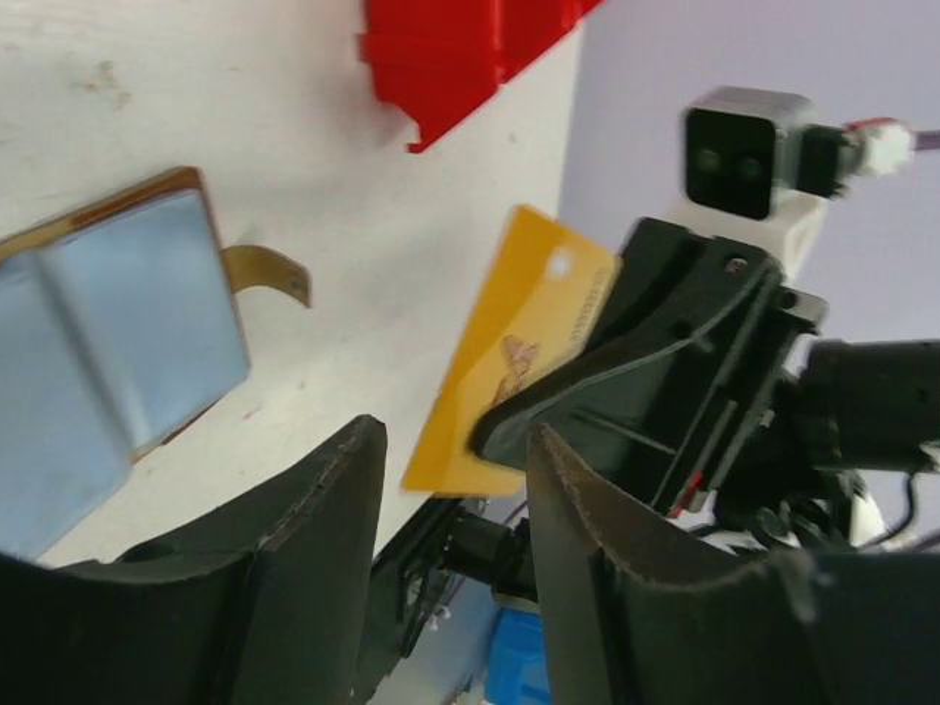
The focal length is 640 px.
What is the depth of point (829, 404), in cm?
26.6
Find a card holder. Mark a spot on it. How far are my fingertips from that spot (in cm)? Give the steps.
Where the fingertips would meet: pixel (451, 433), depth ≈ 14.9 cm
Card holder: pixel (47, 356), depth ≈ 20.7 cm
Ahead = object depth − fingertip depth = 20.7 − 14.9 = 5.8 cm
Right of the fingertips ≈ -13.5 cm
Down from the fingertips ≈ -1.8 cm
Straight-line distance = √(ahead² + right² + down²) = √(5.8² + (-13.5)² + (-1.8)²) = 14.8 cm
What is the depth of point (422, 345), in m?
0.505
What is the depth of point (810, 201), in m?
0.243
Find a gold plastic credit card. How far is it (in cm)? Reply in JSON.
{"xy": [552, 272], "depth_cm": 18.4}
